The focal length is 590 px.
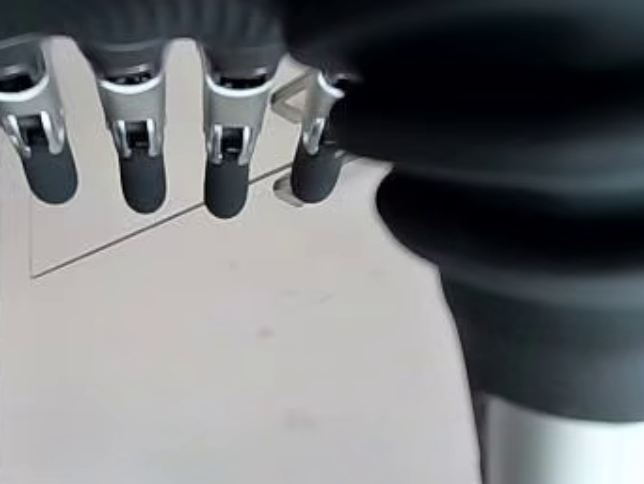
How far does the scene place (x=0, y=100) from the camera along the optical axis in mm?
129

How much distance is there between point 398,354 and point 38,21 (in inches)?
11.96

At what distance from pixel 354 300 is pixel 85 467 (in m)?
0.339

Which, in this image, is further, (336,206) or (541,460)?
(336,206)

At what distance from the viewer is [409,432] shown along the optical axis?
342 mm

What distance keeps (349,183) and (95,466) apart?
1.175 feet

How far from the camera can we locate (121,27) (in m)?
0.080

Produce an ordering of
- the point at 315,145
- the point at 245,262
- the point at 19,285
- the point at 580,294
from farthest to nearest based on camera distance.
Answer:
1. the point at 19,285
2. the point at 245,262
3. the point at 315,145
4. the point at 580,294

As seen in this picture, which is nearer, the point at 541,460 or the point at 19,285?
the point at 541,460

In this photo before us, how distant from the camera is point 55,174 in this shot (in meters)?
0.161

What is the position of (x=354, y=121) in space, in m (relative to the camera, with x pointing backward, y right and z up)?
(-0.066, 0.003, 0.012)

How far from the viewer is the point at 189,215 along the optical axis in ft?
1.636

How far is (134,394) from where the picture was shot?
50.1cm

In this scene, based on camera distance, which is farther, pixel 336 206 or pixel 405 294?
pixel 336 206

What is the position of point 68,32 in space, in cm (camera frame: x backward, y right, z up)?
(-8.5, -3.6, 3.0)

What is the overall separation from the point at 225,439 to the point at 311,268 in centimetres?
14.7

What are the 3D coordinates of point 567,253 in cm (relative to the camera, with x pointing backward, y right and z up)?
(-5.7, 2.1, -0.1)

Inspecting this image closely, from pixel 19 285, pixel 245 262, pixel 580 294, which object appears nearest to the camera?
pixel 580 294

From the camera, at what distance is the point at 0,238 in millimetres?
725

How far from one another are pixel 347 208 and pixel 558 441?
340 mm

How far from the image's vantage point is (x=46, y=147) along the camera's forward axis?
0.500 feet

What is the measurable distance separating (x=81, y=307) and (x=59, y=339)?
0.053m

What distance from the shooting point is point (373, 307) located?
0.374 meters
